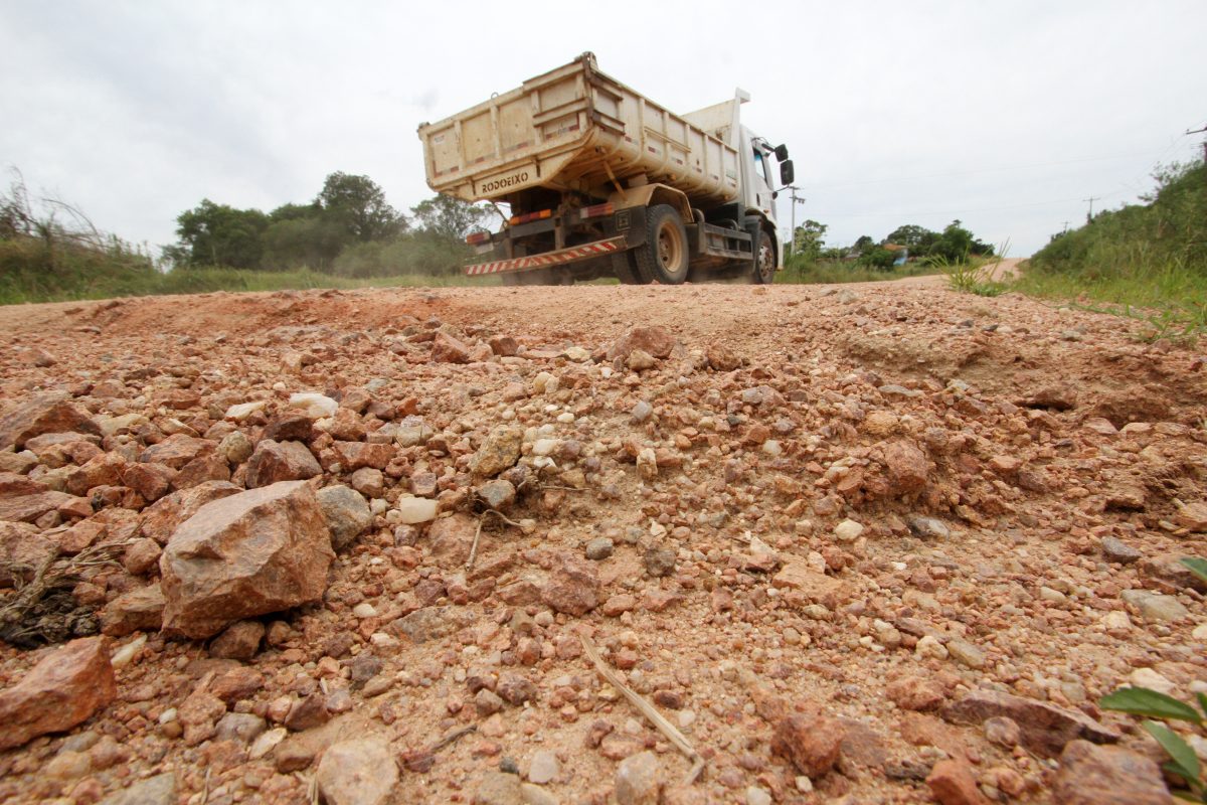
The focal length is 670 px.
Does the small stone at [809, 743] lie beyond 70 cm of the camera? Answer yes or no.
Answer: no
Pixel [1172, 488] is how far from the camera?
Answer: About 59.0 cm.
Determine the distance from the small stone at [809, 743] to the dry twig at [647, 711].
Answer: Roughly 10.5 cm.
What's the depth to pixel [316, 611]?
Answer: I'd say 52.0 cm.
